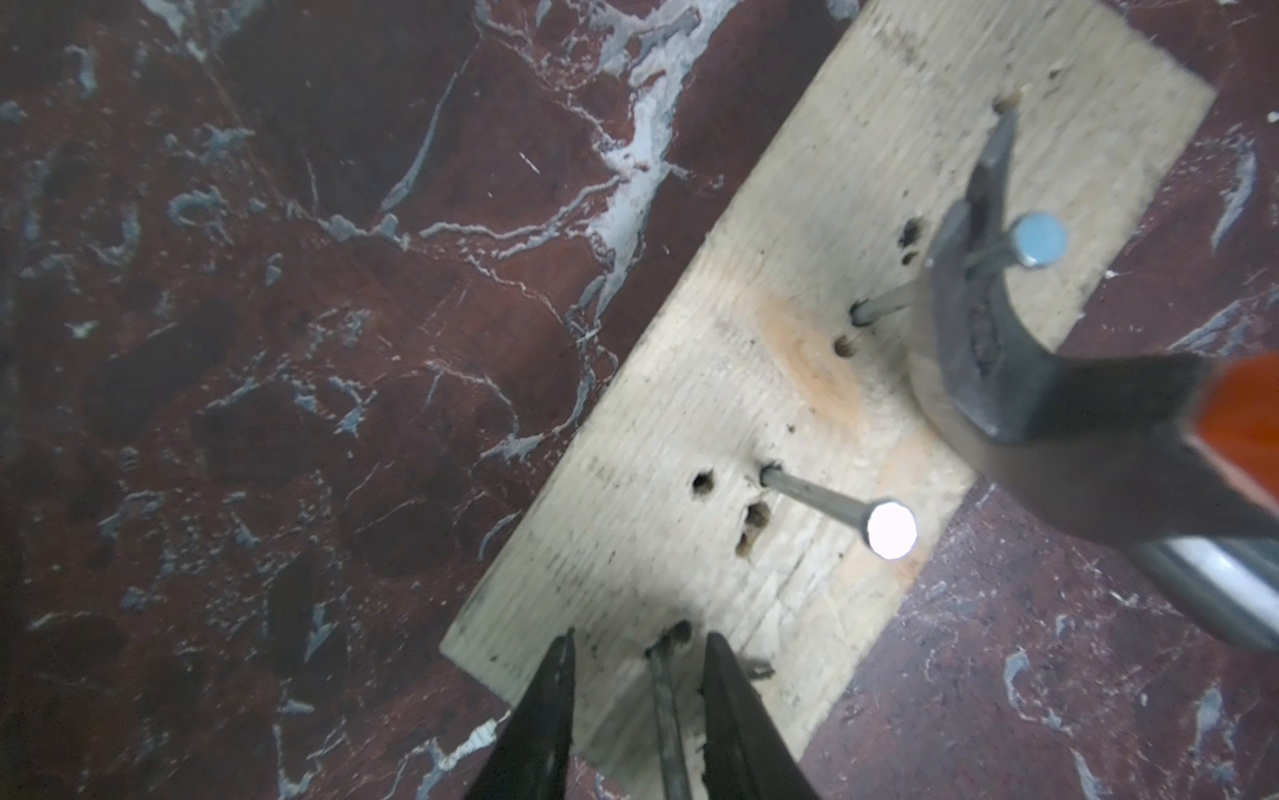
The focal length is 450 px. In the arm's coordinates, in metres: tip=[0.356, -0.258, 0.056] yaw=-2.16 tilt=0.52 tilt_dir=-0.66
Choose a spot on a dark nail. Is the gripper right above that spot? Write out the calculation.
Dark nail: pixel (667, 699)
Spot straight below the gripper: (638, 644)
Error right in the picture ≈ 0.006 m
Error up in the picture ≈ -0.005 m
Picture right, in the arm's axes = (cos(yaw), sin(yaw)) = (cos(-2.16), sin(-2.16)) = (-0.556, -0.831)
Picture up, in the arm's axes = (-sin(yaw), cos(yaw)) = (0.831, -0.556)
Move = error right × picture right + error up × picture up = 0.006 × (-0.556, -0.831) + (-0.005) × (0.831, -0.556) = (-0.007, -0.002) m
New position = tip + move = (0.356, -0.258) + (-0.007, -0.002) = (0.349, -0.260) m
Length of the move = √((-0.007)² + (-0.002)²) = 0.007 m
Lined up (within 0.02 m)? 0.007 < 0.02, so yes
